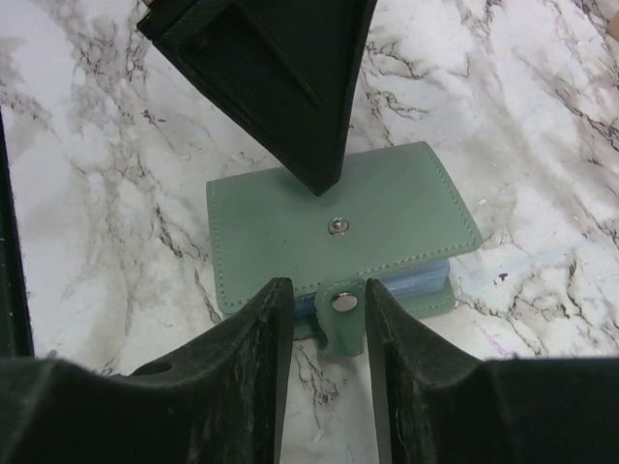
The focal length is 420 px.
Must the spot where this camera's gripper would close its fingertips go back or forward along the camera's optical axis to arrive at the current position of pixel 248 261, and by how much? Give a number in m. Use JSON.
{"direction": "forward", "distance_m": 0.022}

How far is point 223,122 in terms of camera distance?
231mm

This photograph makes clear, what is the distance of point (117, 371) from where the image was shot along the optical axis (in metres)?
0.187

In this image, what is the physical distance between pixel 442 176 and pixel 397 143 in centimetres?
5.0

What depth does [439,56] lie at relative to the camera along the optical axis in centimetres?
23.9

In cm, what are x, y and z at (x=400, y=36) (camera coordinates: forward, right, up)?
(24.7, 5.5, 11.7)

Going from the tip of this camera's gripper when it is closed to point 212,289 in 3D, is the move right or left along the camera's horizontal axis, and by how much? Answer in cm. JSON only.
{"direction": "left", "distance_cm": 5.1}

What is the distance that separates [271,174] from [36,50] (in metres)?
0.178

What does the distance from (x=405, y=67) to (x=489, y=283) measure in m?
0.132

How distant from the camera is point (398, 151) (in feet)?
0.615

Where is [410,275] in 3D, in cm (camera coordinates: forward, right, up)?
(17.1, 4.2, -1.8)

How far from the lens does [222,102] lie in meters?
0.127

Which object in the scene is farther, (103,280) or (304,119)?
(103,280)

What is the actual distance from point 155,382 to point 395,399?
0.116 ft

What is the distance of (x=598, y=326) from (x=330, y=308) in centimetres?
12.5

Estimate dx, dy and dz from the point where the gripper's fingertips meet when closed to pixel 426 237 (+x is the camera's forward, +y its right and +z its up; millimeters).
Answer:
(15, 40, 18)

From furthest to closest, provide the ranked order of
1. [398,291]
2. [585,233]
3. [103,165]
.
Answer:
[103,165]
[585,233]
[398,291]

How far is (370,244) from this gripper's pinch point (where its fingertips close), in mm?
29

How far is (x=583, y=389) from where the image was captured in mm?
30

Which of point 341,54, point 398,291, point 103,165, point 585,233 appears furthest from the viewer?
point 103,165

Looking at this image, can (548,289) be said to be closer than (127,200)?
Yes

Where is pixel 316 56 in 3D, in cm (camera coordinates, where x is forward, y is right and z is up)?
(13.3, 0.2, 5.5)

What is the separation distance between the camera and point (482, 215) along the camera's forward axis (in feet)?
0.664

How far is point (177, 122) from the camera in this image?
233mm

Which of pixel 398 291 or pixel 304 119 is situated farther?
pixel 398 291

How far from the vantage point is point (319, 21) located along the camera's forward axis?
0.126 m

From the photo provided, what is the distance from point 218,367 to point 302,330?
0.365 ft
